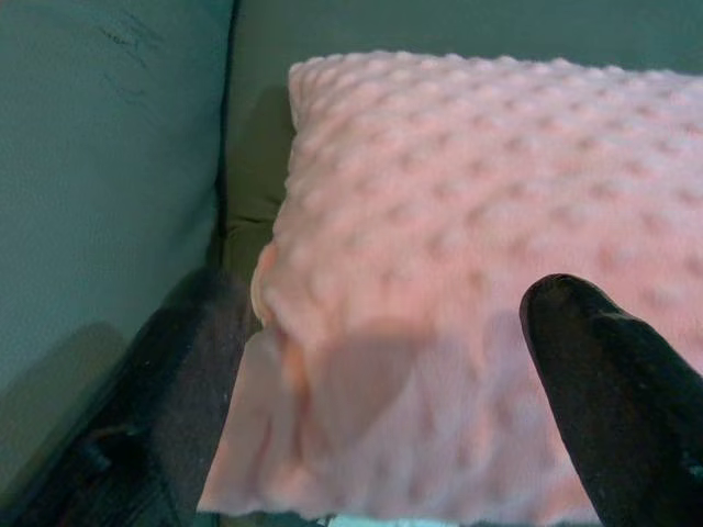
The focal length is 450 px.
Question: Determine whether the point at 130,426 or the point at 15,318 is closer to the camera.
Answer: The point at 130,426 is closest.

Question: How far from the camera would you say the point at 637,384 is?
Answer: The camera is 2.6 in from the point at 637,384.

Question: The point at 655,186 — depth?
Answer: Somewhere near 6.2 in.

